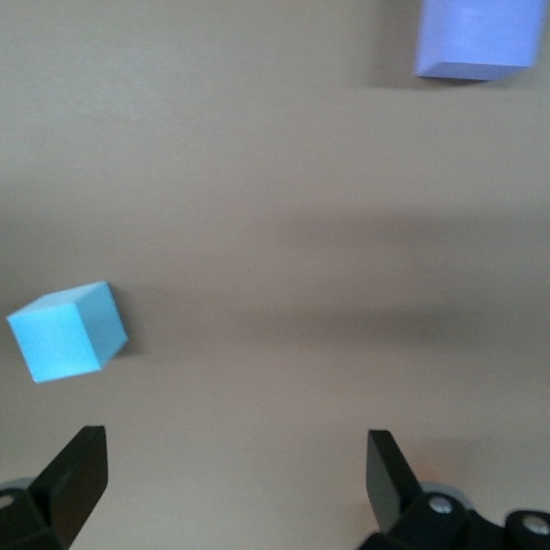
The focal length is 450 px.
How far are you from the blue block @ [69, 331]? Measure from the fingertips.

Distance is 241 mm.

